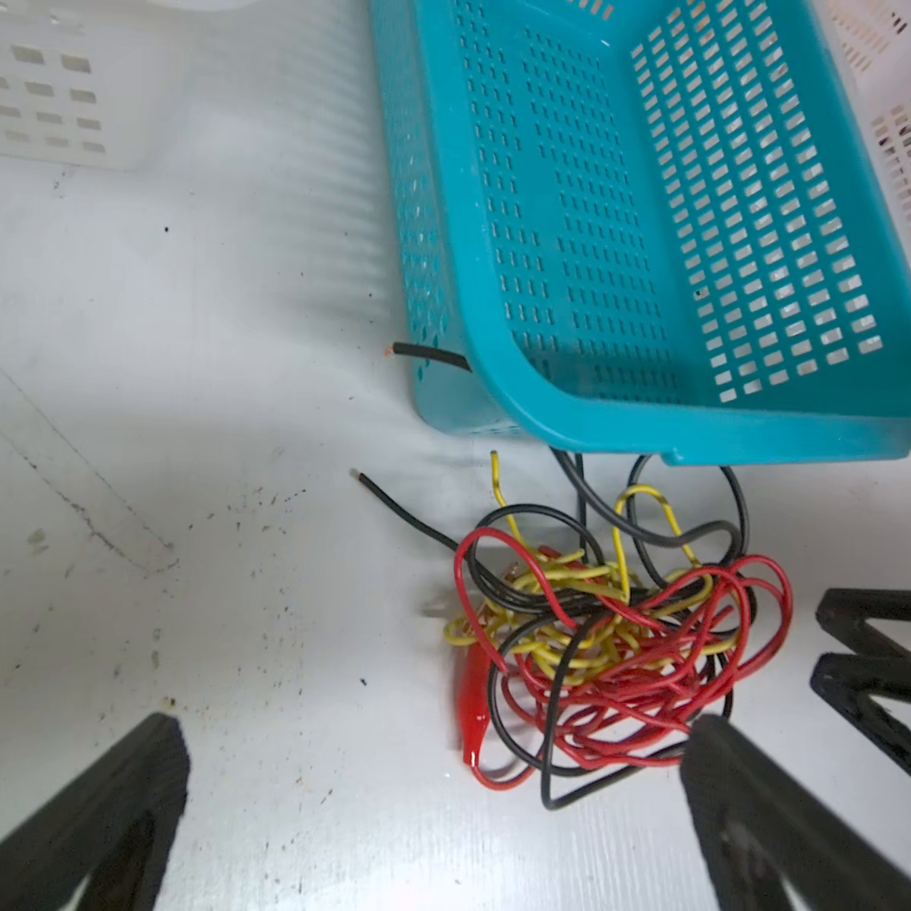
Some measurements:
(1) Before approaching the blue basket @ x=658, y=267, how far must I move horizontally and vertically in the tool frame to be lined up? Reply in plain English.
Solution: The in-plane displacement from the gripper axis to the blue basket @ x=658, y=267 amounts to 14.8 centimeters right and 4.1 centimeters up.
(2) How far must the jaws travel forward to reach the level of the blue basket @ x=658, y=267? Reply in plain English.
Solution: The forward distance from the fingertips along the approach axis to the blue basket @ x=658, y=267 is 28.2 centimeters.
